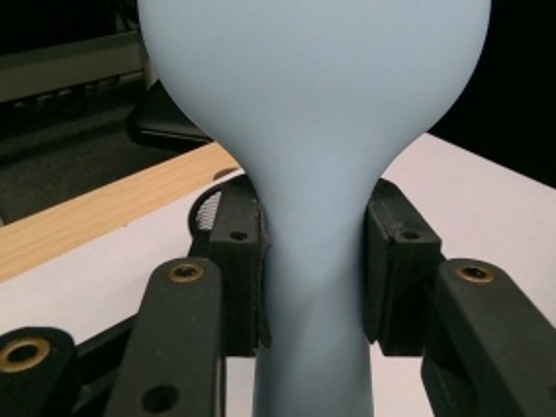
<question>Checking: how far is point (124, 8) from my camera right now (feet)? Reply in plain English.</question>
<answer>From where the picture was taken, point (124, 8) is about 6.1 ft away.</answer>
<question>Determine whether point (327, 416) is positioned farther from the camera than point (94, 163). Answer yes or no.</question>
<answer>no</answer>
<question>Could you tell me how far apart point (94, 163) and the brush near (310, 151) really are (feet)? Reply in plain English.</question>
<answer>The Euclidean distance from point (94, 163) to the brush near (310, 151) measures 5.6 ft.</answer>
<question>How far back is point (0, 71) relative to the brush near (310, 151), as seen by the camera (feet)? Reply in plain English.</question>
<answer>With the brush near (310, 151) set to zero depth, point (0, 71) sits at 4.4 ft.</answer>
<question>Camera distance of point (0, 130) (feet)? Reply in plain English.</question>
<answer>The z-distance from the camera to point (0, 130) is 5.8 ft.</answer>
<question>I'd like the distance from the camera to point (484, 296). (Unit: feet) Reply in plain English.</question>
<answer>In camera coordinates, point (484, 296) has a depth of 0.2 ft.</answer>
